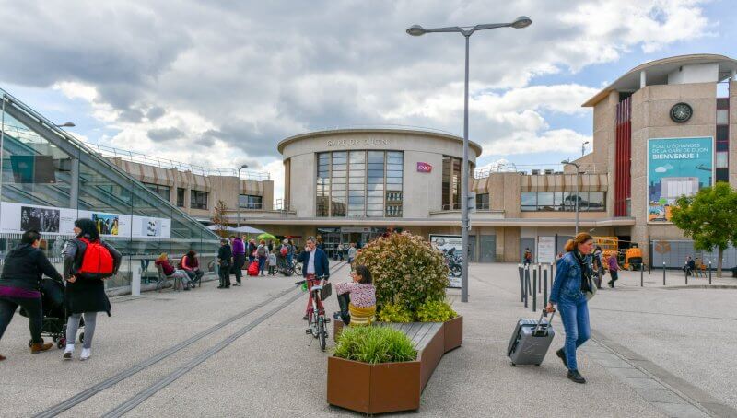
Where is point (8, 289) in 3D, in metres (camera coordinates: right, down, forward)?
(-4.55, 1.02, 6.70)

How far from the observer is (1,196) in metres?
11.1

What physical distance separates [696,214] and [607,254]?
18.2ft

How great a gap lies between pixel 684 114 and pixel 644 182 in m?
5.66

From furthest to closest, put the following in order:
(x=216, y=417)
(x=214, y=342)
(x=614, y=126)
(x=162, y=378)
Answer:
1. (x=614, y=126)
2. (x=214, y=342)
3. (x=162, y=378)
4. (x=216, y=417)

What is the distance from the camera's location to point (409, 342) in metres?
5.07

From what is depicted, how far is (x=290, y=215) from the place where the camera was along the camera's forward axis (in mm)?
55594

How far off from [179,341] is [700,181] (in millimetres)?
41717

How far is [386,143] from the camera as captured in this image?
2124 inches

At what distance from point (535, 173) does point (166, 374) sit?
4601 cm

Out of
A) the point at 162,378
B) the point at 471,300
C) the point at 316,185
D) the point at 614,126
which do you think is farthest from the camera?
the point at 316,185

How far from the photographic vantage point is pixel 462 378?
6.16 m

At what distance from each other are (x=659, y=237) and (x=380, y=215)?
24.6 m

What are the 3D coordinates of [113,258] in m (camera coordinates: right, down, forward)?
(-3.33, 0.65, 6.94)

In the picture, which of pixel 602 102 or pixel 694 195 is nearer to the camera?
pixel 694 195

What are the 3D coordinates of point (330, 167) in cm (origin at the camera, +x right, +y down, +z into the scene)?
(-396, -434, 5491)

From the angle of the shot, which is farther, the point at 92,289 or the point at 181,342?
the point at 181,342

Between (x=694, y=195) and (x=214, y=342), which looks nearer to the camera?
(x=214, y=342)

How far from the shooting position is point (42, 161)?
12.6 m

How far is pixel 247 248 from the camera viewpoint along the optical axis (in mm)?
29078

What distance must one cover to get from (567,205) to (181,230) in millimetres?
37619

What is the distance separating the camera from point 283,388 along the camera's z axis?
5.60 m

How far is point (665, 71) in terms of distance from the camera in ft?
139
